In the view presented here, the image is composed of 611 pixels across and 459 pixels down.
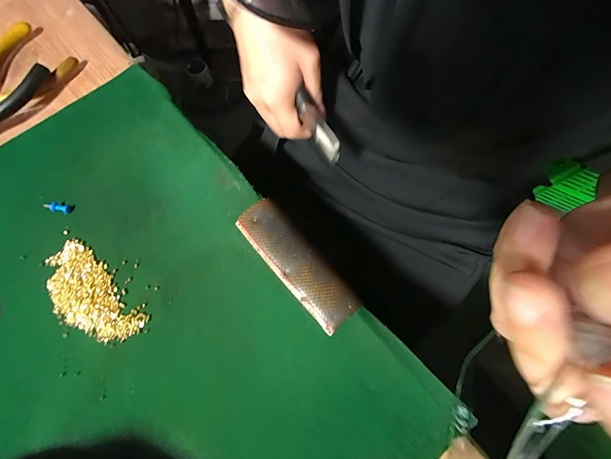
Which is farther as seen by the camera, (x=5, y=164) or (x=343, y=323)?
(x=5, y=164)

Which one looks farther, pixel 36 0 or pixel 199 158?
pixel 36 0

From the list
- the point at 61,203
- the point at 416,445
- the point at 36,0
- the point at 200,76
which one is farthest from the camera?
the point at 200,76

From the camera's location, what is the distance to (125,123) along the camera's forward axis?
0.277 m

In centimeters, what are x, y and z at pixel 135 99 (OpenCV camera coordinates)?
(-16.2, -12.4, 28.4)

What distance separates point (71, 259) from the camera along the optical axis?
0.238m

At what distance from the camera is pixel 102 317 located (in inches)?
8.89

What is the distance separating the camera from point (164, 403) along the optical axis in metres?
0.211

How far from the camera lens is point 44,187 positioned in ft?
0.845

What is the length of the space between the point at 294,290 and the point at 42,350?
0.192 meters

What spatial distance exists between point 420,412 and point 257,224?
182 millimetres

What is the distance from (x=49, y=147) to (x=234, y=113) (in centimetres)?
107.6

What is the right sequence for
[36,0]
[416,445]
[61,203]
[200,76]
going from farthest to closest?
[200,76], [36,0], [61,203], [416,445]

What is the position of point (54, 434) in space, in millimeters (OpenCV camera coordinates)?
(-173, 141, 206)

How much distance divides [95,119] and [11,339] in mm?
195

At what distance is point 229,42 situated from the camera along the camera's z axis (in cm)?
117.9

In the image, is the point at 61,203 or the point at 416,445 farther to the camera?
the point at 61,203

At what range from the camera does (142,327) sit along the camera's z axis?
0.226 metres

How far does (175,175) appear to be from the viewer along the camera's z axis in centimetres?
26.3

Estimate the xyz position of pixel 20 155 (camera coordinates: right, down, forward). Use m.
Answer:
(-0.259, -0.067, 0.270)

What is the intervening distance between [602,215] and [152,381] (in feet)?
0.903

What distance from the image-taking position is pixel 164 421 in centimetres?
20.8

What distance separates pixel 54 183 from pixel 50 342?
0.434 feet
